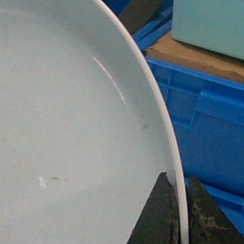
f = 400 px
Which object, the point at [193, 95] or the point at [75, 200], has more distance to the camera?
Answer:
The point at [193, 95]
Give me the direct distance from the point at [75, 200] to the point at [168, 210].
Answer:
4.3cm
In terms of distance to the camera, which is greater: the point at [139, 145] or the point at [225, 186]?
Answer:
The point at [225, 186]
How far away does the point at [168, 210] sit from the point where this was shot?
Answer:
8.3cm
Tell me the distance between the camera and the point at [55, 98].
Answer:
12.7cm
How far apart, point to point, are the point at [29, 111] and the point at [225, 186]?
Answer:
45.8cm
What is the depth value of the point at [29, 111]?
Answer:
13.1cm
